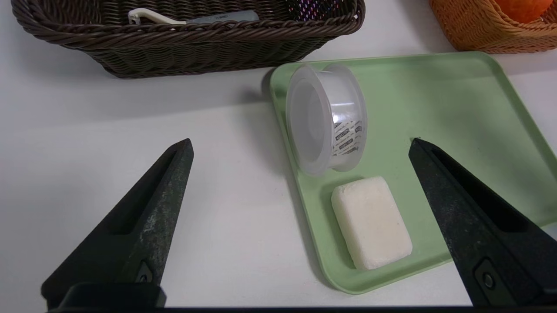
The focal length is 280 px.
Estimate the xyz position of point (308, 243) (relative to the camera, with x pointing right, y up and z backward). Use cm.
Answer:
(3.3, -9.1, -28.6)

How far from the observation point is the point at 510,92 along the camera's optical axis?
0.427 metres

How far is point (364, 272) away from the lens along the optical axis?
0.284m

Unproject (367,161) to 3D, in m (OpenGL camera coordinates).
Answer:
(0.109, -0.008, -0.333)

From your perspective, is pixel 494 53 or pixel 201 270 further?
pixel 494 53

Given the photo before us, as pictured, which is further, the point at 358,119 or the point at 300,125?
the point at 300,125

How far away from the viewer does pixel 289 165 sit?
1.028 feet

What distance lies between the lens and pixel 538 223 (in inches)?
13.89

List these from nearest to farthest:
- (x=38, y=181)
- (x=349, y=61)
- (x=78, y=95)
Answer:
1. (x=38, y=181)
2. (x=78, y=95)
3. (x=349, y=61)

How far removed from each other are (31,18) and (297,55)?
0.795 feet

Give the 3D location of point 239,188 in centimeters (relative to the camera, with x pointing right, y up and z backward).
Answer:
(-3.8, -3.5, -29.2)

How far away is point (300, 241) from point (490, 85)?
390mm

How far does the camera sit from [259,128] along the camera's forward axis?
0.322 metres

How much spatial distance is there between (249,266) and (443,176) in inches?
8.50

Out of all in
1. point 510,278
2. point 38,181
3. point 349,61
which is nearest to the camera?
point 510,278

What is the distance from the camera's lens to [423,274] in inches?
11.78

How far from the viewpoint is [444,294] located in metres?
0.296

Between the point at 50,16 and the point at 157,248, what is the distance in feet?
0.791

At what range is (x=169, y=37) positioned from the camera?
223 millimetres

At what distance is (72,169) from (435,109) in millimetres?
439

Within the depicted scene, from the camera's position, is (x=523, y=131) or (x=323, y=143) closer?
(x=323, y=143)

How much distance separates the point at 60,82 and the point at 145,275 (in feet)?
1.025

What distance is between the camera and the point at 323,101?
0.783 ft
